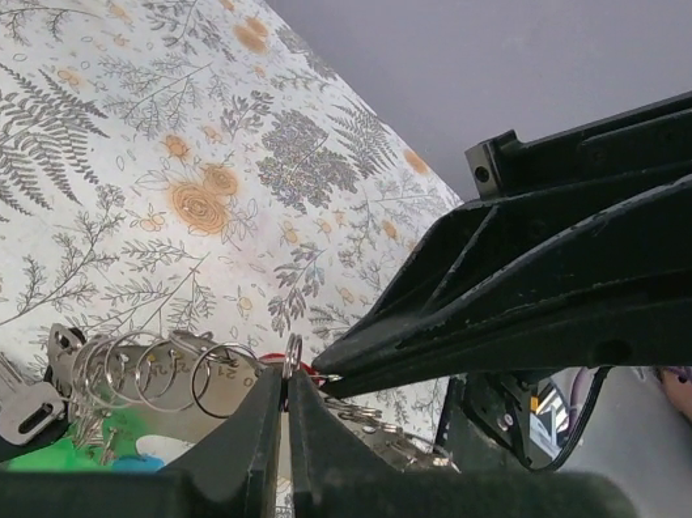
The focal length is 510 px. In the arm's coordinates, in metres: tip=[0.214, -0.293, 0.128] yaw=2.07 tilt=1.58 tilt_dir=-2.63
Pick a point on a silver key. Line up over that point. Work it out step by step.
Silver key: at (34, 406)
Spot straight below the gripper: (132, 498)
Offset right in the picture ≈ -0.052 m
Offset up in the picture ≈ 0.018 m
Picture right, in the arm's axes = (cos(yaw), sin(yaw)) = (cos(2.07), sin(2.07)) = (-0.479, 0.878)
Picture up, in the arm's axes = (-sin(yaw), cos(yaw)) = (-0.878, -0.479)
Move = offset right × picture right + offset up × picture up = -0.052 × (-0.479, 0.878) + 0.018 × (-0.878, -0.479) = (0.009, -0.054) m
Goal = tip + move = (0.214, -0.293) + (0.009, -0.054) = (0.223, -0.347) m
Length of the move = √(0.009² + (-0.054)²) = 0.055 m
Lined up before moving (within 0.02 m)? 0.055 ≥ 0.02, so no
